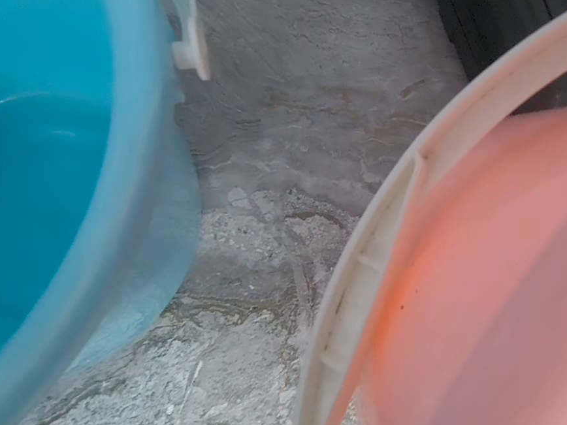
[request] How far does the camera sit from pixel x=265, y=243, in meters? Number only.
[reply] 0.302
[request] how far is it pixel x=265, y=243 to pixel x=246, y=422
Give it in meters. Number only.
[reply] 0.105
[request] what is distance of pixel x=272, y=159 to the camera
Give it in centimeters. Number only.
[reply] 31.2
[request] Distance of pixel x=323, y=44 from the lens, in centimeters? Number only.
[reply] 32.6
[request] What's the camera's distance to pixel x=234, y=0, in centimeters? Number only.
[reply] 33.3
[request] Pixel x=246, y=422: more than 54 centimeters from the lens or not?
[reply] No.
